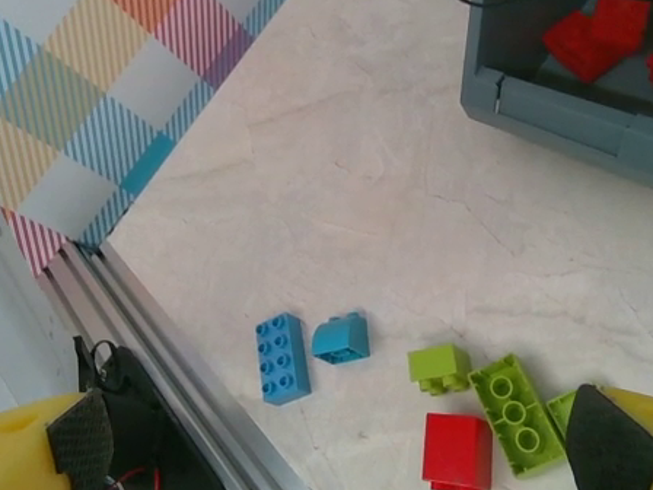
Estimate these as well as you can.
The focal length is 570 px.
Q1. Along the gripper's pointing direction, how far is the fingertip plane from the small blue brick? Answer in centimeters. Return JSON.
A1. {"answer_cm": 25}

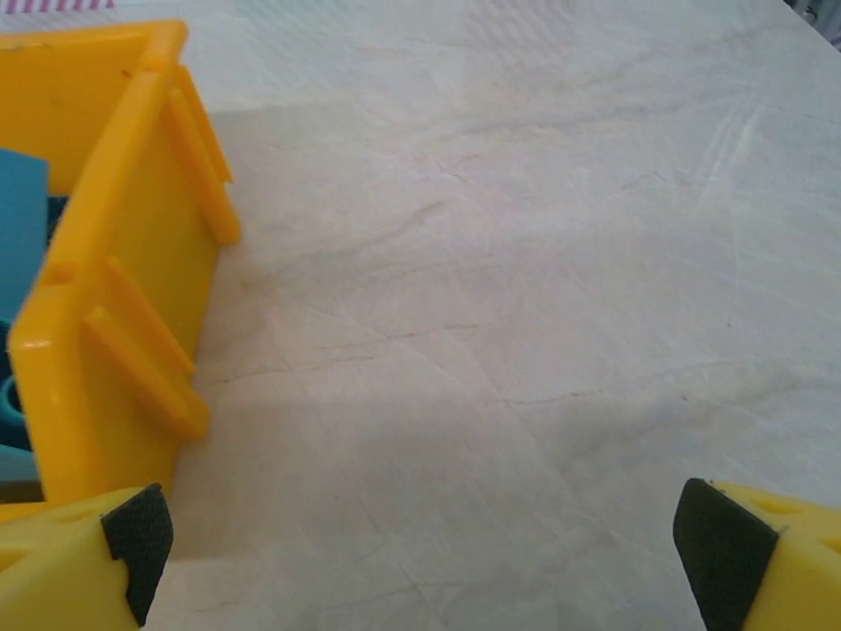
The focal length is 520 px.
Q2. Along the gripper's pointing direction, how far is the fingertip plane from the blue brick at (21,210)? Answer in centimeters. Return JSON.
A2. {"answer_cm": 9}

